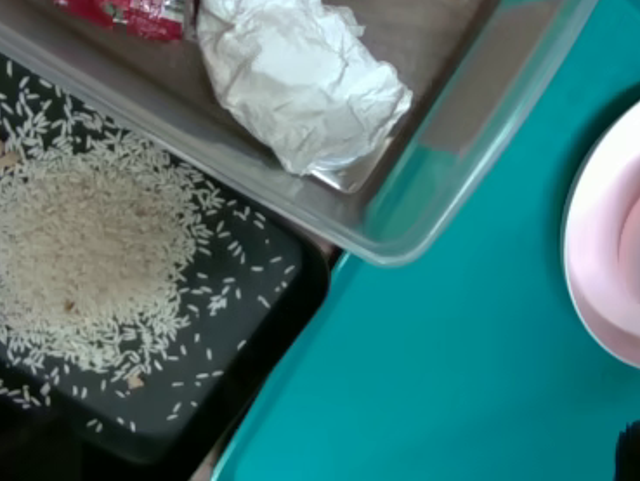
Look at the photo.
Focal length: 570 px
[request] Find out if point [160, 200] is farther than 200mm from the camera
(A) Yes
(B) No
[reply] (A)
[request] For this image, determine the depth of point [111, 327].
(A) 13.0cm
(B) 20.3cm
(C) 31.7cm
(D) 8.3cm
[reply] (C)
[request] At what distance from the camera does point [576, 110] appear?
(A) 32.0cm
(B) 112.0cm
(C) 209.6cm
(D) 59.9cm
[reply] (A)
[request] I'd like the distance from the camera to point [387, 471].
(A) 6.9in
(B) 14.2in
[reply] (B)
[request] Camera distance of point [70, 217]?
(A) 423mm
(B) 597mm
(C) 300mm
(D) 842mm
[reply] (C)
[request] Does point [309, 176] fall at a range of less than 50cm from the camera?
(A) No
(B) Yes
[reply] (B)
